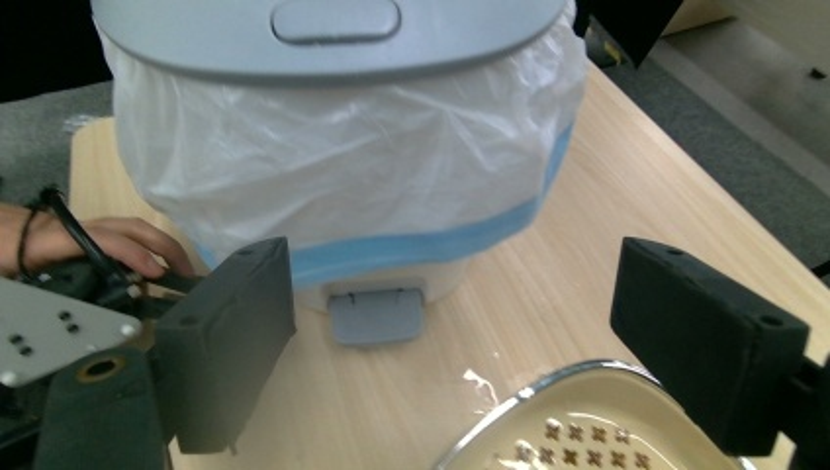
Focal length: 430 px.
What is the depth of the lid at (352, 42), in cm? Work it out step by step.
True size ≈ 13.7 cm
Edges: (114, 42), (527, 42)
Size in pixels = 527 - 114 = 413 px
Distance = focal length * true size / size in pixels = 430 * 13.7 / 413 = 14.3 cm
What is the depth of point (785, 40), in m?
1.251
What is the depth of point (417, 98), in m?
0.142
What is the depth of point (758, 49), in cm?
162.4
